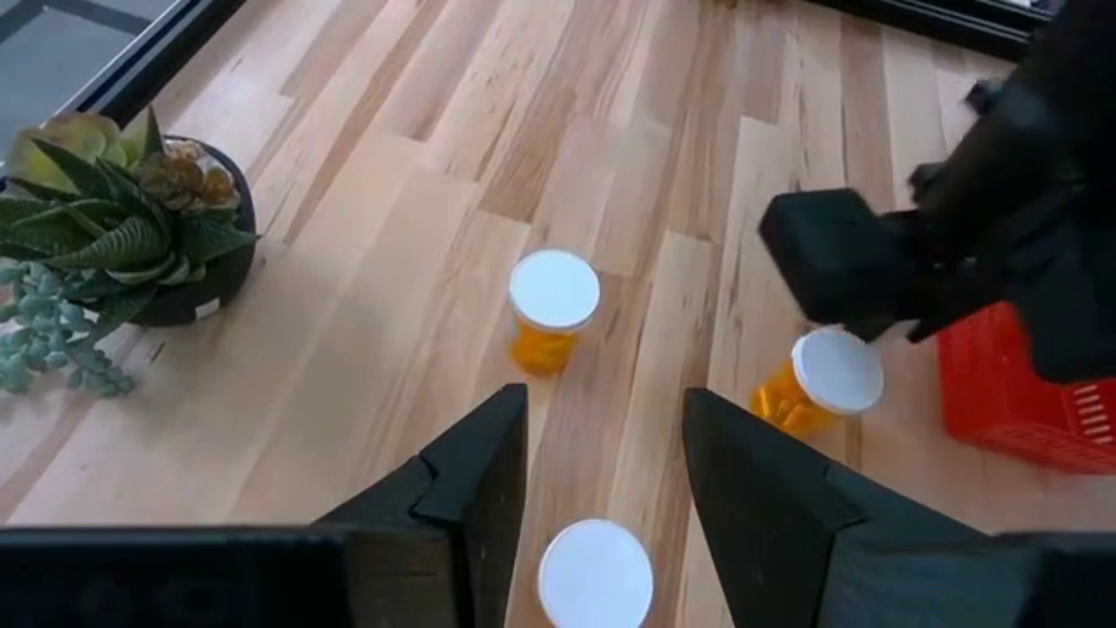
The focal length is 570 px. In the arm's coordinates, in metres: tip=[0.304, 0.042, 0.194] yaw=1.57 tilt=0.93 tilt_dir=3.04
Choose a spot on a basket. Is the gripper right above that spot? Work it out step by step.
Basket: pixel (1020, 426)
Where the gripper would land: (542, 552)
Gap right in the picture ≈ 0.265 m
Gap up in the picture ≈ 0.075 m
Picture right, in the arm's axes = (cos(yaw), sin(yaw)) = (cos(1.57), sin(1.57)) = (0.001, 1.000)
Picture up, in the arm's axes = (-sin(yaw), cos(yaw)) = (-1.000, 0.001)
Move = gap right × picture right + gap up × picture up = 0.265 × (0.001, 1.000) + 0.075 × (-1.000, 0.001) = (-0.075, 0.265) m
Target = tip + move = (0.304, 0.042) + (-0.075, 0.265) = (0.229, 0.307) m
Distance to move = √((-0.075)² + 0.265²) = 0.275 m
Lined up (within 0.02 m)? 0.275 ≥ 0.02, so no
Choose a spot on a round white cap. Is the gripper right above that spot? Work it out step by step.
Round white cap: pixel (595, 573)
Where the gripper would land: (542, 552)
Gap right in the picture ≈ 0.021 m
Gap up in the picture ≈ -0.007 m
Picture right, in the arm's axes = (cos(yaw), sin(yaw)) = (cos(1.57), sin(1.57)) = (0.001, 1.000)
Picture up, in the arm's axes = (-sin(yaw), cos(yaw)) = (-1.000, 0.001)
Move = gap right × picture right + gap up × picture up = 0.021 × (0.001, 1.000) + (-0.007) × (-1.000, 0.001) = (0.007, 0.021) m
Target = tip + move = (0.304, 0.042) + (0.007, 0.021) = (0.311, 0.063) m
Distance to move = √(0.007² + 0.021²) = 0.022 m
Lined up (within 0.02 m)? 0.022 ≥ 0.02, so no
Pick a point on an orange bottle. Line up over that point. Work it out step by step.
Orange bottle: pixel (555, 286)
Where the gripper would land: (542, 552)
Gap right in the picture ≈ 0.003 m
Gap up in the picture ≈ 0.123 m
Picture right, in the arm's axes = (cos(yaw), sin(yaw)) = (cos(1.57), sin(1.57)) = (0.001, 1.000)
Picture up, in the arm's axes = (-sin(yaw), cos(yaw)) = (-1.000, 0.001)
Move = gap right × picture right + gap up × picture up = 0.003 × (0.001, 1.000) + 0.123 × (-1.000, 0.001) = (-0.123, 0.003) m
Target = tip + move = (0.304, 0.042) + (-0.123, 0.003) = (0.181, 0.045) m
Distance to move = √((-0.123)² + 0.003²) = 0.123 m
Lined up before the move (within 0.02 m)? 0.123 ≥ 0.02, so no
